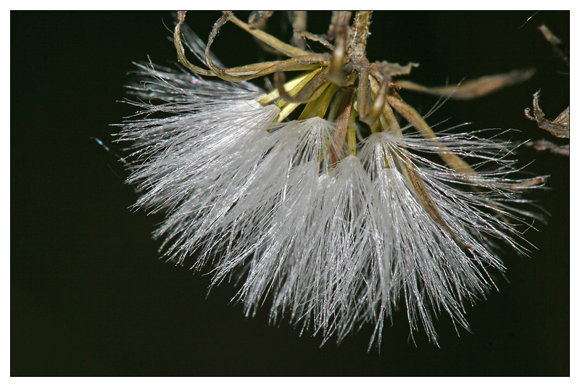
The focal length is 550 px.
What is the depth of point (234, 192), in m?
0.03
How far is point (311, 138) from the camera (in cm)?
2.7
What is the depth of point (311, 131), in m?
0.03
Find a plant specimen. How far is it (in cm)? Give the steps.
Location: (322, 180)
Opposite edges: (134, 101), (523, 249)
Apparent size = sqrt((523 - 134)**2 + (249 - 101)**2) = 416 px
True size ~ 2.1 cm
Distance from the camera = focal length * true size / apparent size = 550 * 2.1 / 416 = 2.8 cm
